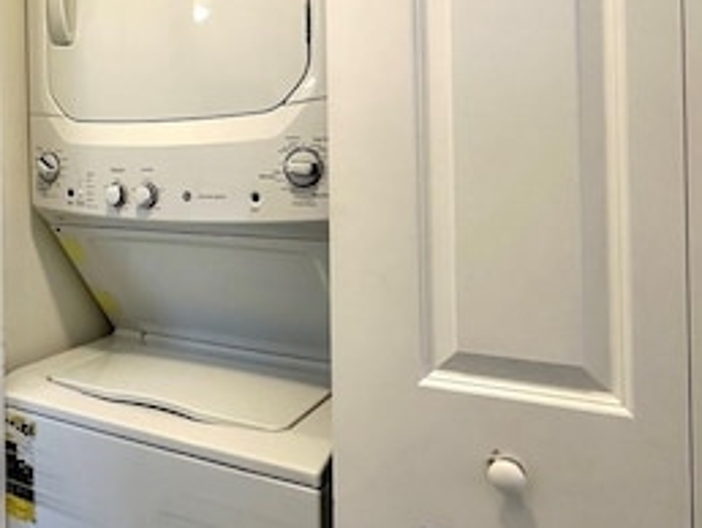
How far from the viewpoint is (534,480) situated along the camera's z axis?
96 centimetres

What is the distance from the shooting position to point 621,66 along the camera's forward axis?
862 millimetres

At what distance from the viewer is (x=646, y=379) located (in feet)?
2.97

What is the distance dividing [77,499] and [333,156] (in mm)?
832

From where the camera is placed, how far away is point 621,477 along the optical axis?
932mm

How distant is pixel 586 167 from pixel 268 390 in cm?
77

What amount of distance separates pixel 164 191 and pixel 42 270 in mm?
471

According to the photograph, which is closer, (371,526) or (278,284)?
(371,526)

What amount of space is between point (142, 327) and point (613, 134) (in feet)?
3.87

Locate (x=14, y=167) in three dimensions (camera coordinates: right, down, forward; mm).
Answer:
(-771, -217, 1411)

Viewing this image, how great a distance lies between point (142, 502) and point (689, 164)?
96 centimetres

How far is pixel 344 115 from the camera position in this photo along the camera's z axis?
3.12 feet

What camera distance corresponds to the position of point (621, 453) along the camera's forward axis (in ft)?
3.05

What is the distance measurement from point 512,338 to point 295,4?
0.66 m

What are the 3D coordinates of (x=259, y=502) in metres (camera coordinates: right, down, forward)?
(-0.16, 0.37, 1.13)

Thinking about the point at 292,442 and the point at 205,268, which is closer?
the point at 292,442

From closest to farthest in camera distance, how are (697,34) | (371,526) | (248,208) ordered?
(697,34), (371,526), (248,208)

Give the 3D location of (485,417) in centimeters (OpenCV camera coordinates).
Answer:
(15, 18, 97)

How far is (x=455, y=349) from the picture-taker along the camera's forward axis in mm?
967

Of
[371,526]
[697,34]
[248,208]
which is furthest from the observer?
[248,208]

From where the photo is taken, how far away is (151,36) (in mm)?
1275

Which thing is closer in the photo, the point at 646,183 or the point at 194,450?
the point at 646,183

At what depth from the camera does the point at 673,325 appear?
89 centimetres
